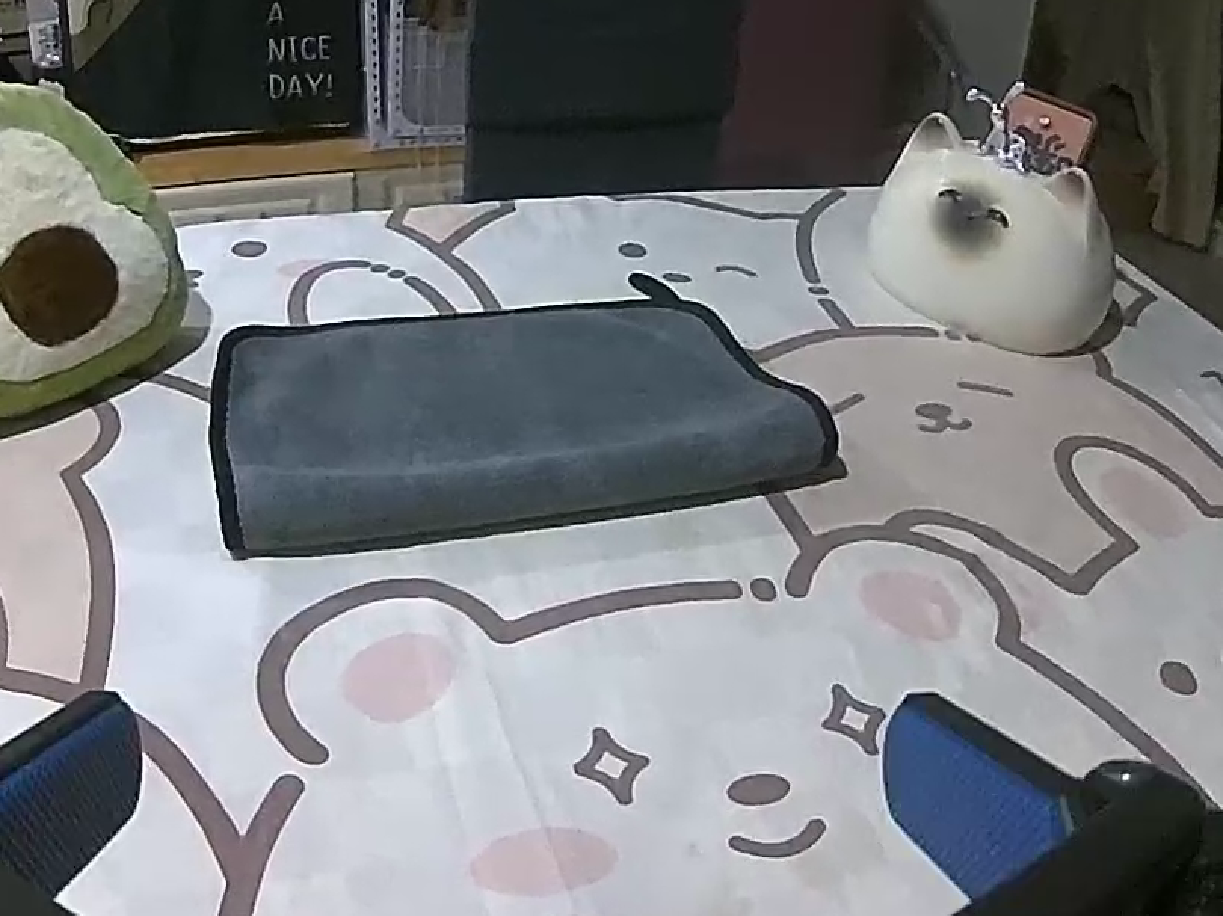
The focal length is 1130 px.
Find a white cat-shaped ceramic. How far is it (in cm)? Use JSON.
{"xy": [991, 252], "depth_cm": 64.1}
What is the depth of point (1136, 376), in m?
0.643
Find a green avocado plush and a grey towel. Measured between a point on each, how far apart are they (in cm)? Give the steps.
Green avocado plush: at (5, 264), depth ≈ 52.4 cm
Grey towel: at (505, 424), depth ≈ 54.9 cm
Difference across the image ≈ 26.4 cm
Depth difference = 54.9 − 52.4 = 2.5 cm
Straight-line distance = √(difference across the image² + depth difference²) = √(26.4² + 2.5²) = 26.5 cm
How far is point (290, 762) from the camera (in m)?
0.391
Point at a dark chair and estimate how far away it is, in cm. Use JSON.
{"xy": [604, 65], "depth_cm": 136.4}
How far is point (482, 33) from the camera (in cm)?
129.0
